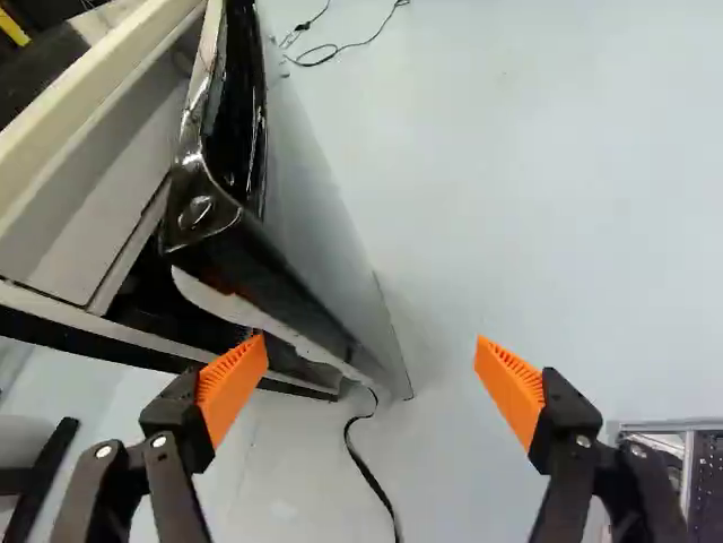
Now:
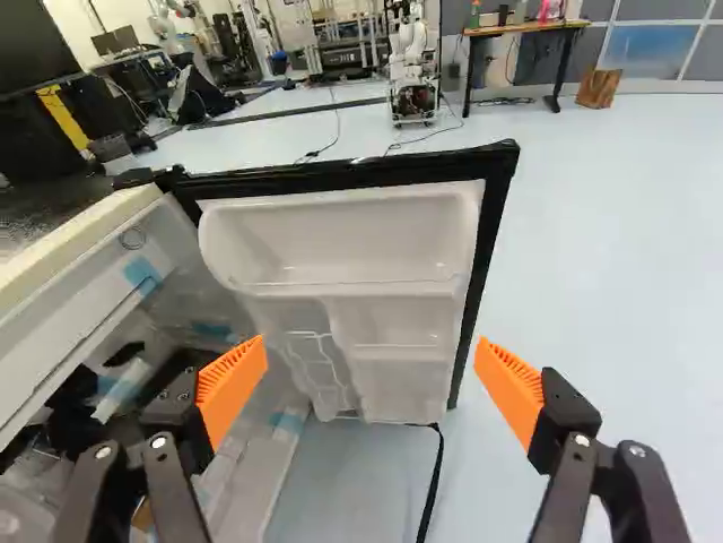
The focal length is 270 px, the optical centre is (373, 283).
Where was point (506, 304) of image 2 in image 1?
[548, 167]
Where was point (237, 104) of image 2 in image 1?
out of view
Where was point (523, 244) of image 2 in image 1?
[566, 102]
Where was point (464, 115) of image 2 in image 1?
out of view
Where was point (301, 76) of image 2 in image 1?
out of view
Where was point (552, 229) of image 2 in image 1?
[599, 80]
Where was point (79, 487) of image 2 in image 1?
on the gripper
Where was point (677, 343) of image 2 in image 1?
out of view
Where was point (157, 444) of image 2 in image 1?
on the gripper
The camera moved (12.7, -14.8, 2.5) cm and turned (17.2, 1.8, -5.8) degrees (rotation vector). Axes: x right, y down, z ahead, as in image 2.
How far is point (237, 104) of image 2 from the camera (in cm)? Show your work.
In image 1: out of view, so can't triangulate
Estimated depth ≈ 504.0 cm
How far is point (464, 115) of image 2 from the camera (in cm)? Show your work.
In image 1: out of view, so can't triangulate
Estimated depth ≈ 299.5 cm
